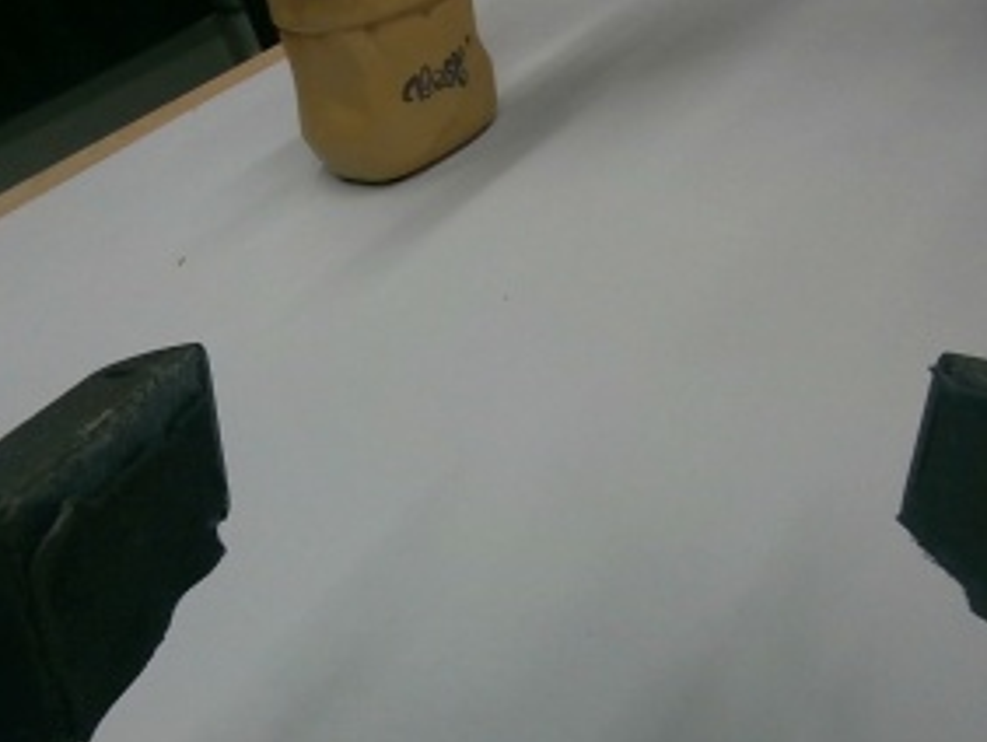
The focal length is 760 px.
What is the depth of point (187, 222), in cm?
32.7
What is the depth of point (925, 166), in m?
0.246
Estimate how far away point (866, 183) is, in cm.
24.5
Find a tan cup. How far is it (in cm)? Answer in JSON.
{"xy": [390, 61], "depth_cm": 28.0}
